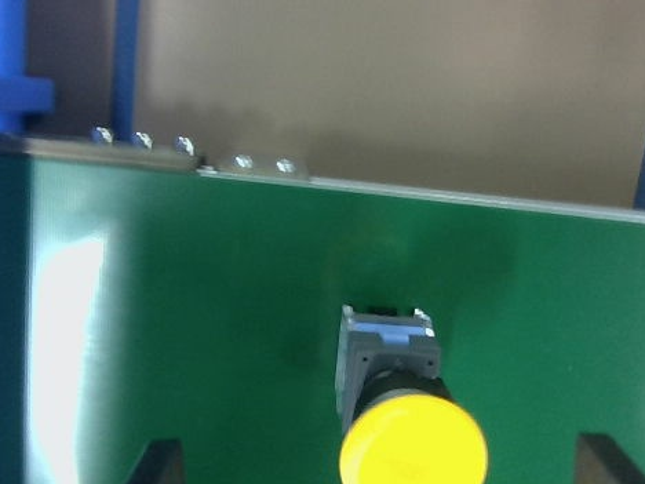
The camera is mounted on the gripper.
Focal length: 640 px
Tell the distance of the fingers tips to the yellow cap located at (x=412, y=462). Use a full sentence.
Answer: Right now, the yellow cap located at (x=412, y=462) is 1.5 centimetres from the gripper tips.
